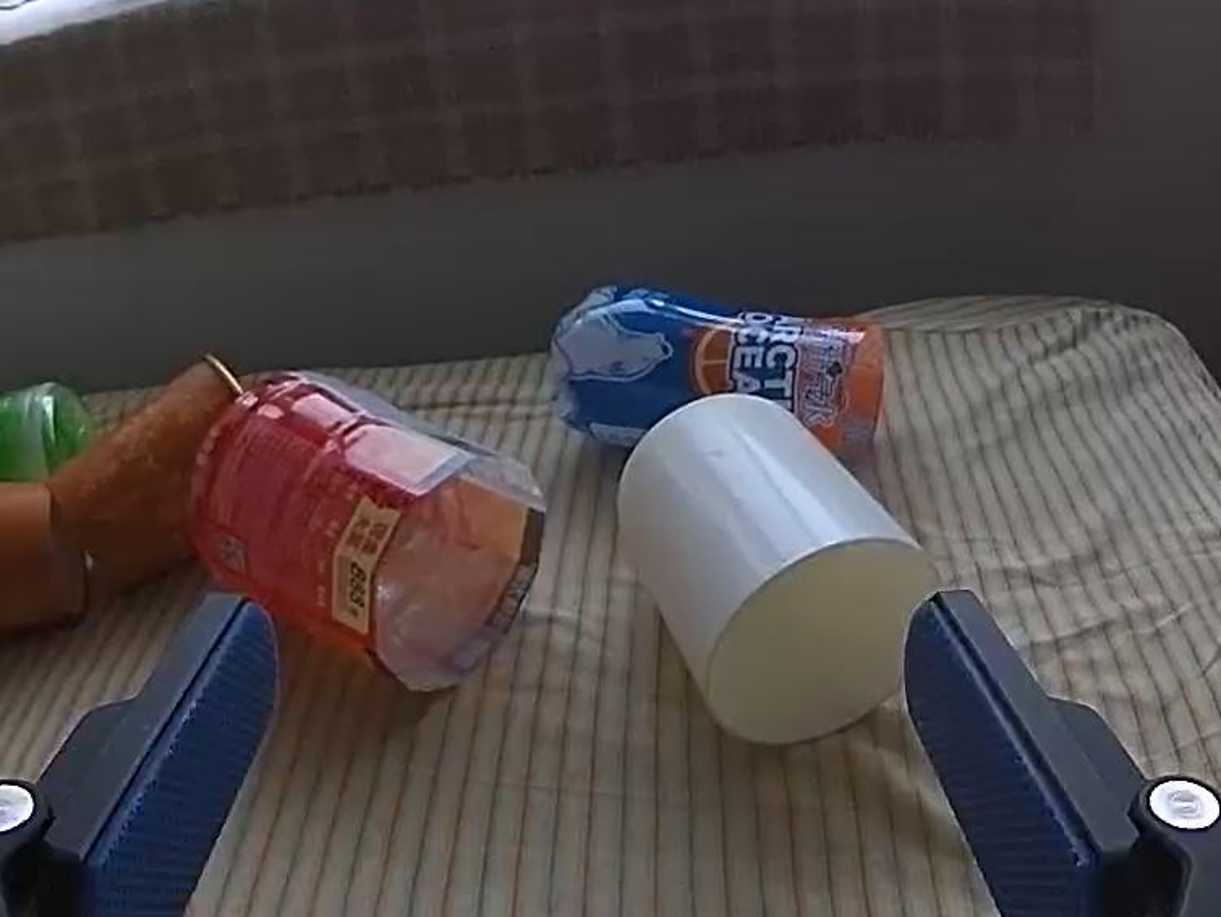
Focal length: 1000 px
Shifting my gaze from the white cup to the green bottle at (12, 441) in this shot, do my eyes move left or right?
left
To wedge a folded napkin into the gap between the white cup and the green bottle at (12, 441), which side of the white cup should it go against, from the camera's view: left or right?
left
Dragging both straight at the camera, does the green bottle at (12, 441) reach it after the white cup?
yes
